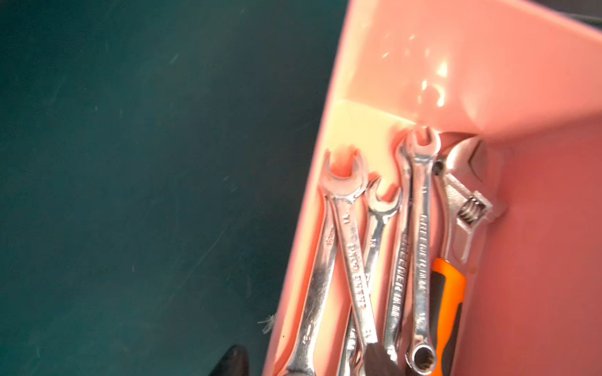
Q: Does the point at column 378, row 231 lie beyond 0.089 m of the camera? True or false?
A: True
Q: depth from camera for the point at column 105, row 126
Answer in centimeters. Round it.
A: 15 cm
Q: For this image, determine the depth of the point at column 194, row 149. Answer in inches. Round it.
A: 6 in
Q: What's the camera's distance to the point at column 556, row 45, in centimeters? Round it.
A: 10 cm
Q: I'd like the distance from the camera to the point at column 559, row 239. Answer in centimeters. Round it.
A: 13 cm
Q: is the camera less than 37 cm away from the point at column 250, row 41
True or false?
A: True
